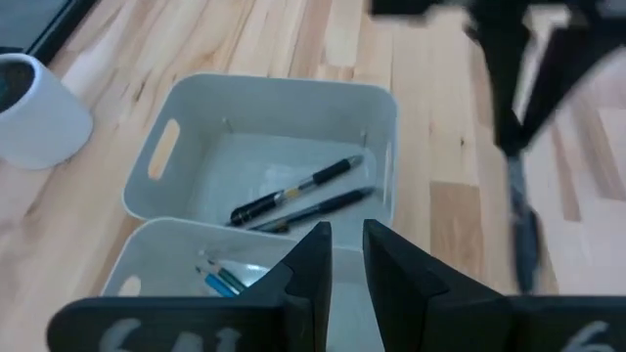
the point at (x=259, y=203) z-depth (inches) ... 11.5
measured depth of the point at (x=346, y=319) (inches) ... 10.0
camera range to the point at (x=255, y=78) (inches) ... 10.9
